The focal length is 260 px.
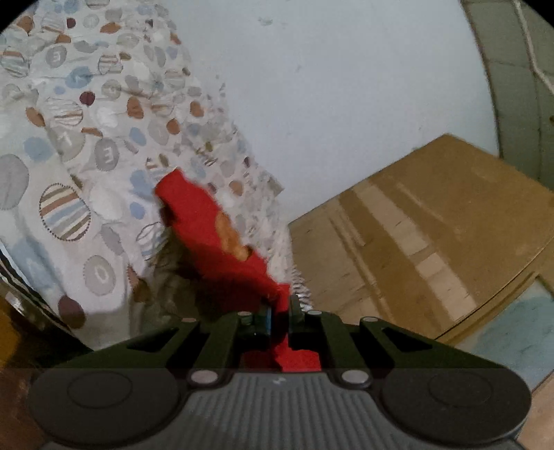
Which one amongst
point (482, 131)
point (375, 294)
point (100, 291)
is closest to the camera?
point (100, 291)

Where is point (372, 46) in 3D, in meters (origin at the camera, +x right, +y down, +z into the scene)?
(0.656, -1.378, 1.352)

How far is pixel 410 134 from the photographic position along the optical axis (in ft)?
5.832

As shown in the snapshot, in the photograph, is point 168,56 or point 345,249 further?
point 345,249

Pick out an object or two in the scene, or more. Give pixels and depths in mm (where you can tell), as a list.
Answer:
- small red garment (208,228)
- wooden board (433,235): 1244 mm
- patterned bedspread (87,145): 293 mm
- white wall (346,87): 1527 mm

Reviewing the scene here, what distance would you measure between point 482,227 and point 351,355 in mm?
1478

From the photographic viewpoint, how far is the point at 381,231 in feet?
4.861

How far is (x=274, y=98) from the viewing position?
59.59 inches

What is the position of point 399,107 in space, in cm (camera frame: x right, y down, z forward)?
(93.1, -102.9, 164.6)

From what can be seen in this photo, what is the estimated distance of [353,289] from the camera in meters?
1.314

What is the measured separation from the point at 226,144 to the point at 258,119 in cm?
90.1

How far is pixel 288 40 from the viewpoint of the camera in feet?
4.229

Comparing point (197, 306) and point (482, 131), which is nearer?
point (197, 306)

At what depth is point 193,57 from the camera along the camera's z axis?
1.253 meters

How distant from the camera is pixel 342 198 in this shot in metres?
1.916

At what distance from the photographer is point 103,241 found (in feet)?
0.942

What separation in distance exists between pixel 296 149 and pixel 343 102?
19.39 inches

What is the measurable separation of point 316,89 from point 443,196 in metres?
1.088
